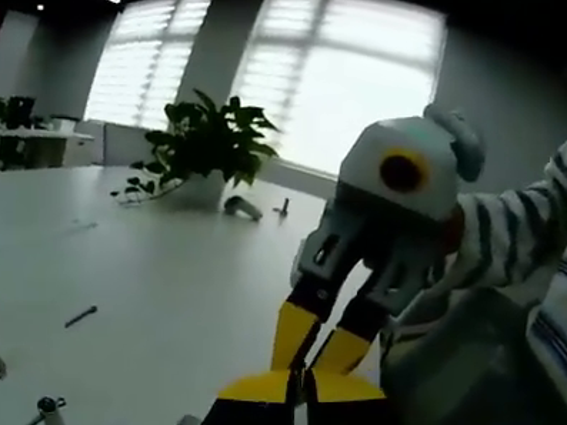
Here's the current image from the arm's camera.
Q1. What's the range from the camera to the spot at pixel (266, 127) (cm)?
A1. 89.6 cm

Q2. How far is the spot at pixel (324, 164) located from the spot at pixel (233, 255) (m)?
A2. 2.104 m

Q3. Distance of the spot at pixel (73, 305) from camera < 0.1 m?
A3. No

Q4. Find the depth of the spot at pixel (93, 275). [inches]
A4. 14.3 in

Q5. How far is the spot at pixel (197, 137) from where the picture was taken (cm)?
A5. 87.0 cm

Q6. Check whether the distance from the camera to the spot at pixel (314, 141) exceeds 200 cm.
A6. Yes

